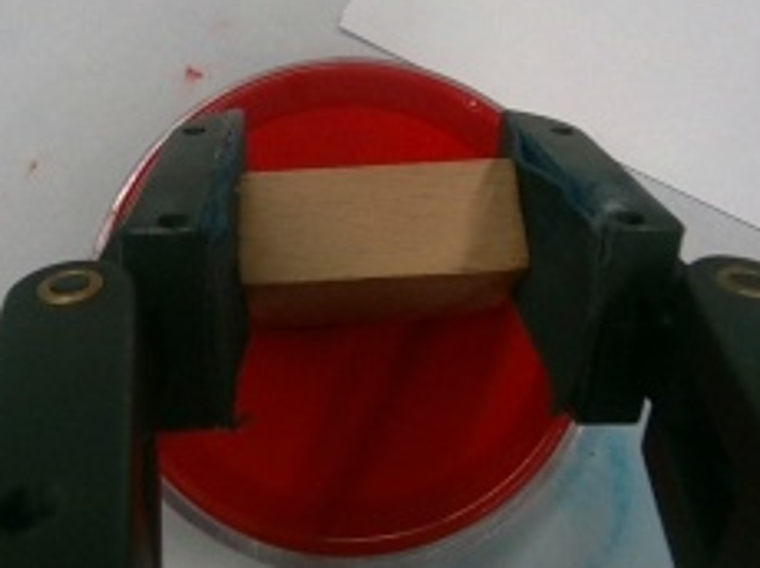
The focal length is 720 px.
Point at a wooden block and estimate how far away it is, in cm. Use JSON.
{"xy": [375, 242], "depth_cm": 8.2}
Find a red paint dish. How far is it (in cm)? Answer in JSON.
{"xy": [398, 434], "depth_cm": 10.5}
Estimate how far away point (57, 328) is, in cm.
6.5
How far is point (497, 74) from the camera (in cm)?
13.5
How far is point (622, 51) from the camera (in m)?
0.136
